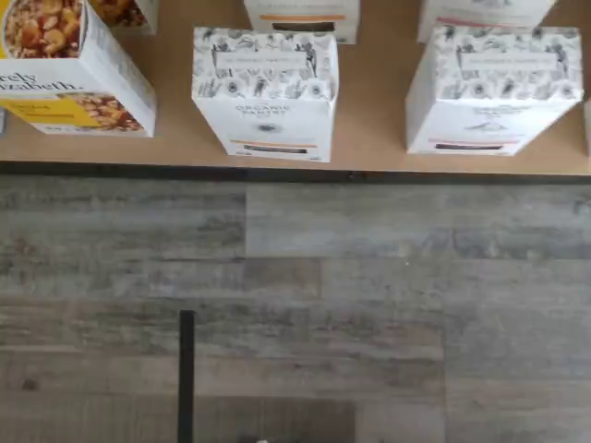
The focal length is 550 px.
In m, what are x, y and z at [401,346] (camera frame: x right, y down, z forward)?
(0.120, 0.141, 0.683)

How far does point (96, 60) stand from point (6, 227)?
346 mm

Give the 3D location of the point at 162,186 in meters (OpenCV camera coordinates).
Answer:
(-0.185, -0.059, 0.729)

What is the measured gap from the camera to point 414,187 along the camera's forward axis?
71.4 centimetres

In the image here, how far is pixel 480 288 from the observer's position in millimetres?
689

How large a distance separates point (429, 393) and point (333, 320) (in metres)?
0.143

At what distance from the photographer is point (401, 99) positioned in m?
0.657

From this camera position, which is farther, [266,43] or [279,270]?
[279,270]

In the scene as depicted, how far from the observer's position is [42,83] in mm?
512

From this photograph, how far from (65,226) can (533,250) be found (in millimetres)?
595

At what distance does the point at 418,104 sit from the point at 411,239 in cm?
20.2

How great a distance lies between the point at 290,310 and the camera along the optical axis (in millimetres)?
697

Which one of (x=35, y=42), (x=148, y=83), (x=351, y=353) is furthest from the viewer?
(x=351, y=353)

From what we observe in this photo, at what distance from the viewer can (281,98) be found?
47.2 centimetres

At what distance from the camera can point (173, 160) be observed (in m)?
0.656

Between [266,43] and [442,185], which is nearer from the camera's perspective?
[266,43]

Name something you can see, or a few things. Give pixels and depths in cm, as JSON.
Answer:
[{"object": "bottom shelf", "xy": [370, 138], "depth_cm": 65.2}, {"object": "white box", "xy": [266, 91], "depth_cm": 47.1}]

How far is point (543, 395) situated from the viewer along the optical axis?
2.184 feet
